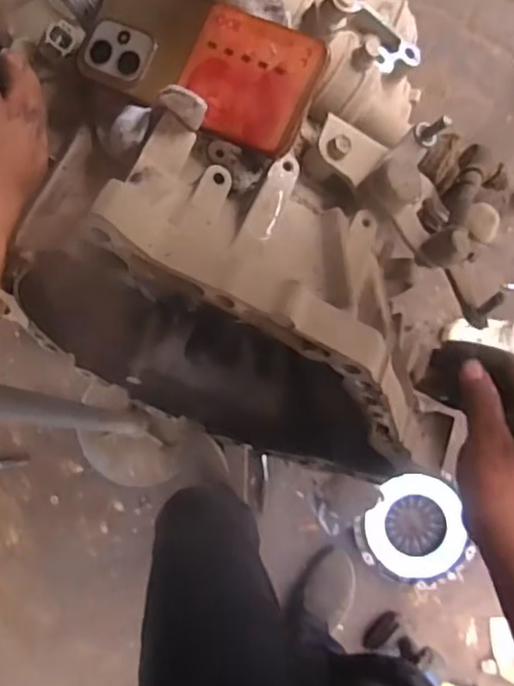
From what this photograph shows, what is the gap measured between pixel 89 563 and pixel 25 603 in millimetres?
179

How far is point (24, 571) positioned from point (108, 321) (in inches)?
42.38

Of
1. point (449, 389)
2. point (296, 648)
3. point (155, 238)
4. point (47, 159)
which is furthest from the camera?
point (296, 648)

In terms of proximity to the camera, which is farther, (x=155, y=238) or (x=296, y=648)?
(x=296, y=648)

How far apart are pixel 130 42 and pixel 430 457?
355 mm

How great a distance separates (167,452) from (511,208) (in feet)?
3.19

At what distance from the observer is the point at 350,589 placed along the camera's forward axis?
1364 mm

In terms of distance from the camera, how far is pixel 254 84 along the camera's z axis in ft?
1.29

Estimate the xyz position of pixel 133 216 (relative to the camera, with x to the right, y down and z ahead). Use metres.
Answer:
(-0.065, -0.066, 0.325)

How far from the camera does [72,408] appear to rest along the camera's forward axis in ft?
4.82

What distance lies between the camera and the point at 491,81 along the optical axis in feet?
4.90

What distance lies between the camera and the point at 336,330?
0.35 m

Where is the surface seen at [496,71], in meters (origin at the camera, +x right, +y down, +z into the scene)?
(0.546, -0.623, 1.484)

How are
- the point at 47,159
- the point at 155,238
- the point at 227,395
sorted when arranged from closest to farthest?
the point at 155,238
the point at 47,159
the point at 227,395

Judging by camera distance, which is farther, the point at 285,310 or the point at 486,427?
the point at 486,427

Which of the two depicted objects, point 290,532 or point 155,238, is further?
point 290,532

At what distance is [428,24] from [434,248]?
1.34 m

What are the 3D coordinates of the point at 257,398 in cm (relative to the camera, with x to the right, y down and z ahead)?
(-0.1, 5.3, 60.0)

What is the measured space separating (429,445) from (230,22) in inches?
12.61

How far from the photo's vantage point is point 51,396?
1470 millimetres

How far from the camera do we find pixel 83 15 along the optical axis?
421mm

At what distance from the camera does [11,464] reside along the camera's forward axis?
1438mm

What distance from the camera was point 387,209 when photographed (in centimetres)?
42.5
